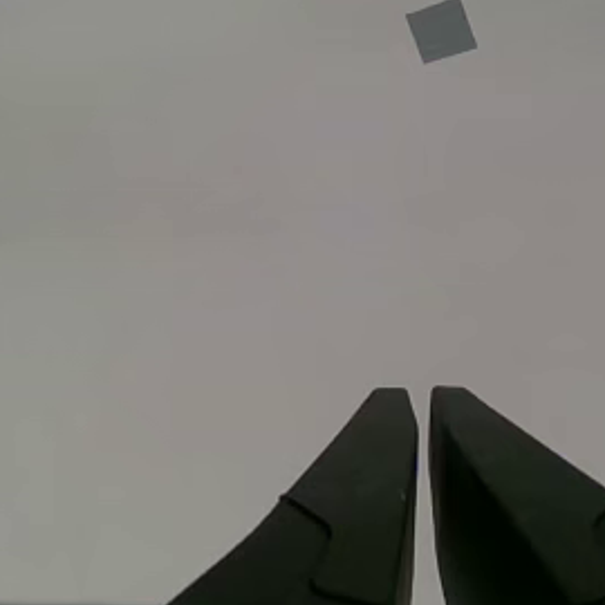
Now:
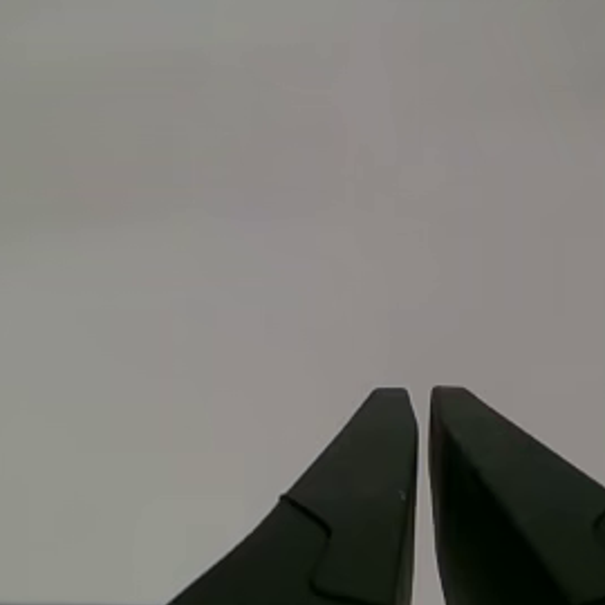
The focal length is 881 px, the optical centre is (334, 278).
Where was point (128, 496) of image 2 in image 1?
out of view
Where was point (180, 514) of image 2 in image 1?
out of view
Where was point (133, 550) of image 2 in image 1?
out of view
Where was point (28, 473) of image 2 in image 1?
out of view
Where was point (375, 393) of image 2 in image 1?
on the gripper
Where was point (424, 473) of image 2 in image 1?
on the gripper
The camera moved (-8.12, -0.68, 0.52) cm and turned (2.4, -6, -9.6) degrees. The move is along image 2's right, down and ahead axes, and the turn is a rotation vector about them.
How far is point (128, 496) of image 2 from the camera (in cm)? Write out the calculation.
In image 1: out of view, so can't triangulate
Depth by eye ≈ 34.6 cm
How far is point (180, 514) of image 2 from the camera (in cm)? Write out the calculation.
In image 1: out of view, so can't triangulate
Depth by eye ≈ 34.2 cm
